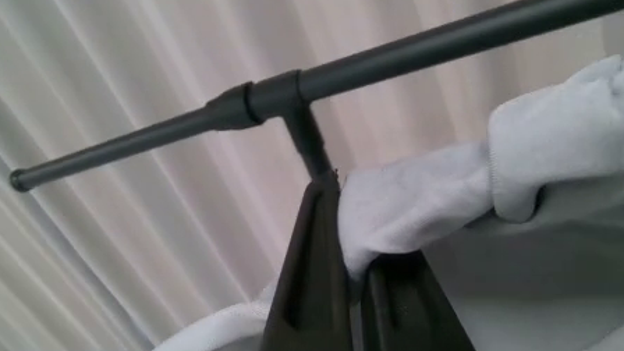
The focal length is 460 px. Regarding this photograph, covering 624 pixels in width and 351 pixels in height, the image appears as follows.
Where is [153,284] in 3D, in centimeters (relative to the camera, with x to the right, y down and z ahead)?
(-56.7, 39.3, 158.2)

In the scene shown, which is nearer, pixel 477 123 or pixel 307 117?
pixel 307 117

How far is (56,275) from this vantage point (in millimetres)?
1646

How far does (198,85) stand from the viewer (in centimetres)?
111.2

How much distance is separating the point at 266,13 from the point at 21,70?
72.3cm

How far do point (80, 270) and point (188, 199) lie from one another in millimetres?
593

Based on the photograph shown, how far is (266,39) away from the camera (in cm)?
101.8

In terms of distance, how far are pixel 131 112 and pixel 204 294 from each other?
690mm

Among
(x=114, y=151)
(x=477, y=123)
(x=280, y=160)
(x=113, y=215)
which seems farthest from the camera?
(x=113, y=215)

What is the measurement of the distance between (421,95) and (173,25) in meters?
0.591

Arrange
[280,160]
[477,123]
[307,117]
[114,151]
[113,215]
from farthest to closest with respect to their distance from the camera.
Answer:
[113,215], [280,160], [477,123], [114,151], [307,117]

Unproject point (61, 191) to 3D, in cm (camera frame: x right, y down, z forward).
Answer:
(-79.9, 5.2, 141.6)

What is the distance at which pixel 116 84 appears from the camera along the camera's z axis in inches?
45.87

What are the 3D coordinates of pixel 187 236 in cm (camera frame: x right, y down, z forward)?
(-40.0, 19.6, 142.9)

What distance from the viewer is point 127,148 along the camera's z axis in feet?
1.462

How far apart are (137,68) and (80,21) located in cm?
16.8

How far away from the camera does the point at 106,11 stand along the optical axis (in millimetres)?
1075

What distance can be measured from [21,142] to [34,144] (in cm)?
3.7

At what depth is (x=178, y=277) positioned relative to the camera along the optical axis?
154.0 centimetres

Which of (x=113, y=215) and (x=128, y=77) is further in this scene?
(x=113, y=215)

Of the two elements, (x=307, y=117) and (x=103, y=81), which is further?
(x=103, y=81)

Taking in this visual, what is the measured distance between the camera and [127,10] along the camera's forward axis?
1062mm

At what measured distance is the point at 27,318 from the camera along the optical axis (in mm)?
1857
